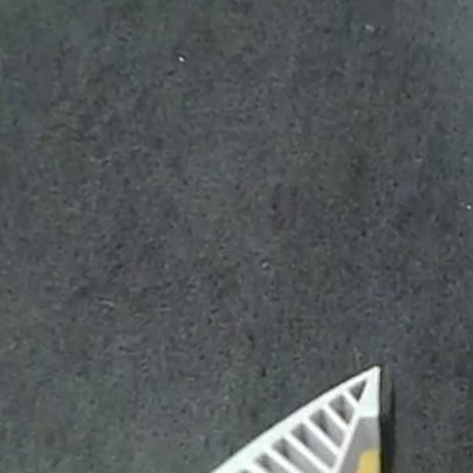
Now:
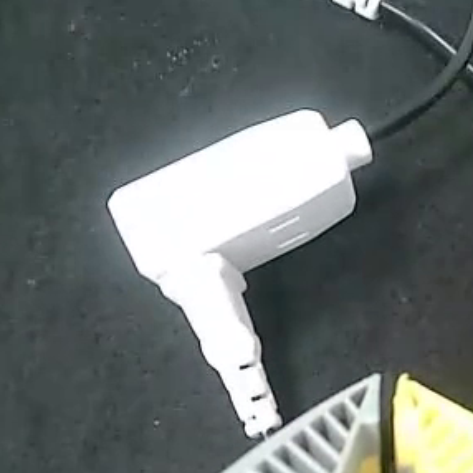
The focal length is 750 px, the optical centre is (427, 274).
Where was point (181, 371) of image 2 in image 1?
out of view
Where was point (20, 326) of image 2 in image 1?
[352, 72]
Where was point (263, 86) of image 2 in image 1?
out of view
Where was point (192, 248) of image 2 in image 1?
out of view
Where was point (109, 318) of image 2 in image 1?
[439, 88]
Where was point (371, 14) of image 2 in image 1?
out of view
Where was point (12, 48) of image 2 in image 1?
out of view
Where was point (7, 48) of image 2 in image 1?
out of view
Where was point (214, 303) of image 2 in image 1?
out of view
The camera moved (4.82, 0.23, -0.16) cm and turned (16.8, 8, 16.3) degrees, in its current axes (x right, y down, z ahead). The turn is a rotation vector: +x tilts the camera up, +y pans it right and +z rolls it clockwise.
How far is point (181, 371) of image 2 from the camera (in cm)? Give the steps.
Match in image 1: out of view, so can't triangulate
Depth ≈ 17.1 cm
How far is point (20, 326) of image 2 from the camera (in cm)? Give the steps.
Match in image 1: (352, 72)
Lens distortion: small
Corrected for the turn = (352, 72) rotated by (-16.8, -8, -16.3) degrees = (226, 335)
Parallax in x = 226 - 20 = 206 px
Pixels from centre = 226 - 427 = -201 px
Depth = (focal length × move right - pixels from centre × move ahead) / parallax = (750 × 4.82 - (-201) × (-0.16)) / 206 = (3615 - 32.16) / 206 = 3582.84 / 206 = 17.4 cm
